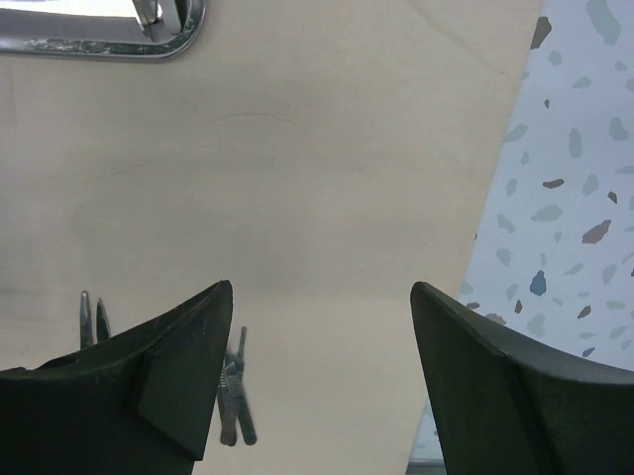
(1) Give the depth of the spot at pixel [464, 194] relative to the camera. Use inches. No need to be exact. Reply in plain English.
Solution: Measured from the camera, the spot at pixel [464, 194] is 10in away.
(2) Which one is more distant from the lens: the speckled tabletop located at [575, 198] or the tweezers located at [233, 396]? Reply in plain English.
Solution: From the camera's viewpoint, the farther of the speckled tabletop located at [575, 198] and the tweezers located at [233, 396] is the tweezers.
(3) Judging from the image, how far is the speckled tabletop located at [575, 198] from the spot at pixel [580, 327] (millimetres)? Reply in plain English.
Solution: The estimated distance from the spot at pixel [580, 327] to the speckled tabletop located at [575, 198] is 110mm.
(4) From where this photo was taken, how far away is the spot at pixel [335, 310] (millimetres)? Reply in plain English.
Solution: The distance from the camera to the spot at pixel [335, 310] is 296mm.
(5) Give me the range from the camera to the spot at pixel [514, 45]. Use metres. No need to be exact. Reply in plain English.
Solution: The spot at pixel [514, 45] has a depth from the camera of 0.23m.
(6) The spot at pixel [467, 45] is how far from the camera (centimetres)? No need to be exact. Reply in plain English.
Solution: Seen from the camera, the spot at pixel [467, 45] lies at a depth of 23cm.
